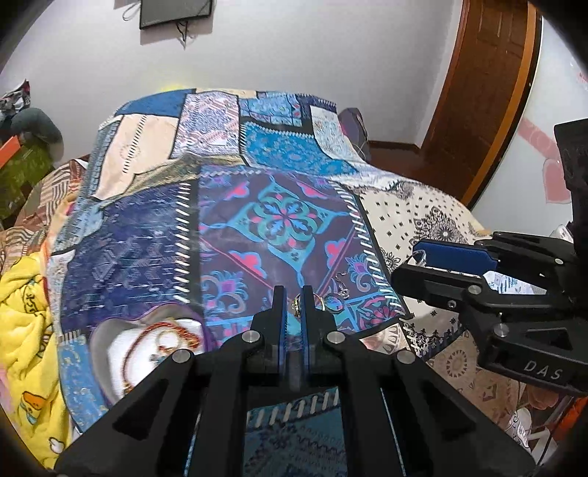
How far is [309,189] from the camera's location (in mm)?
288

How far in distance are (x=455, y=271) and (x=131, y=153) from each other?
0.59 m

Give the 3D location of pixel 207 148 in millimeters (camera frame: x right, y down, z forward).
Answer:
(-199, -201, 458)

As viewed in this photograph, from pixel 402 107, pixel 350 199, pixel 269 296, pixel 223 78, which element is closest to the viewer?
pixel 269 296

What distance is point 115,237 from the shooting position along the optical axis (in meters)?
0.19

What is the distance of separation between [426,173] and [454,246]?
200.1 centimetres

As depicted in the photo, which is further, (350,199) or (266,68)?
(266,68)

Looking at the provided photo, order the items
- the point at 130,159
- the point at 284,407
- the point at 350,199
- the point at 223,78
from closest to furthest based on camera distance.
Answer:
the point at 284,407 → the point at 350,199 → the point at 130,159 → the point at 223,78

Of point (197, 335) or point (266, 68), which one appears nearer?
point (197, 335)

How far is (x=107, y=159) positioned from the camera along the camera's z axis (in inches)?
13.55

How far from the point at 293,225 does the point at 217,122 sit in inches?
17.75

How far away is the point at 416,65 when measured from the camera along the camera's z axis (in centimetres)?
124.0

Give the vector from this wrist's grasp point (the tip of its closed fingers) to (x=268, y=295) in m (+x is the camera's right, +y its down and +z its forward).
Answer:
(-0.023, 0.018, 0.065)

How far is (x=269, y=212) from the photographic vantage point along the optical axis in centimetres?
24.1

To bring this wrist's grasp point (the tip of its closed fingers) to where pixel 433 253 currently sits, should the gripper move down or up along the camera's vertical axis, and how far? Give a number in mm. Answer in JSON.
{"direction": "up", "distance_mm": 24}

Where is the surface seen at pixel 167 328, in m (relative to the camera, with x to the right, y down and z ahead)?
(-0.093, 0.067, 0.136)

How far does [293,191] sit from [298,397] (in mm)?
223

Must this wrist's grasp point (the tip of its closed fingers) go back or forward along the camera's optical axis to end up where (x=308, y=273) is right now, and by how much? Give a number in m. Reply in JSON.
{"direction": "forward", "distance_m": 0.087}

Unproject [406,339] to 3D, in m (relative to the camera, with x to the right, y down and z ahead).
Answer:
(0.107, 0.098, 0.180)

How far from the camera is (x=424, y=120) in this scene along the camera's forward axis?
5.544ft

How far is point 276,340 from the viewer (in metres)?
0.08

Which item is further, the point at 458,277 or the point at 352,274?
the point at 352,274

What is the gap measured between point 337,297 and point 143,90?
4.763ft

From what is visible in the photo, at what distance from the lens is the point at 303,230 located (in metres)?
0.24

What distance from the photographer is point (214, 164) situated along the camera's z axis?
1.028 ft

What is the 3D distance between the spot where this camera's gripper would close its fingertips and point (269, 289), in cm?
7.4

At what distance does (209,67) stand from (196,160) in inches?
43.07
